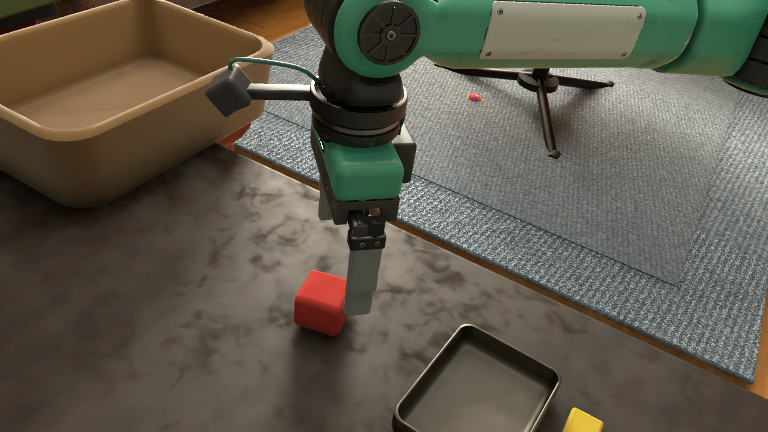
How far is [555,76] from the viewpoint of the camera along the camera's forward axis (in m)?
2.811

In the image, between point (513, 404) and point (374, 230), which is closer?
point (374, 230)

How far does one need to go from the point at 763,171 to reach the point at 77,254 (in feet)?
8.796

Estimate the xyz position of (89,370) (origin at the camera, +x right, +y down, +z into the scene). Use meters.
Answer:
(-0.244, 0.128, 0.523)

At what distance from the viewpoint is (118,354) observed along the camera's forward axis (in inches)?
21.22

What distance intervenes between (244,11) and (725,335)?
2703 mm

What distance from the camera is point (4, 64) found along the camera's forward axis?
2.526 ft

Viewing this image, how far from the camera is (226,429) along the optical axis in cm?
49.5

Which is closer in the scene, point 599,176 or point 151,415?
point 151,415

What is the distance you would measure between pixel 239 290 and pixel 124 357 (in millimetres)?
121

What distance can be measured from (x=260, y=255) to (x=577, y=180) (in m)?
1.882

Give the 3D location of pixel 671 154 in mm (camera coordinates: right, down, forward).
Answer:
(1170, -250, 2571)

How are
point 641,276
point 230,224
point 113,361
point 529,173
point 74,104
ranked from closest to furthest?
1. point 113,361
2. point 230,224
3. point 74,104
4. point 641,276
5. point 529,173

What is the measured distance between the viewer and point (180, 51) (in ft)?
3.028

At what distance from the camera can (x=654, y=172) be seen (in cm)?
244.1

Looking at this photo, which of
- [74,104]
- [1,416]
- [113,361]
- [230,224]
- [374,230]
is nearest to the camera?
[374,230]

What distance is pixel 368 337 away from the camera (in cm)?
58.6

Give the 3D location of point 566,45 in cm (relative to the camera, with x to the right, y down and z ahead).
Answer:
(12.7, -11.9, 44.0)

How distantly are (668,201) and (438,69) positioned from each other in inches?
47.52

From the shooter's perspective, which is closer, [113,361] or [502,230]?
[113,361]

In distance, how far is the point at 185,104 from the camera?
721 mm

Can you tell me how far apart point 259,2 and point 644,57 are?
3.281 meters

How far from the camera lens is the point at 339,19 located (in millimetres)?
372
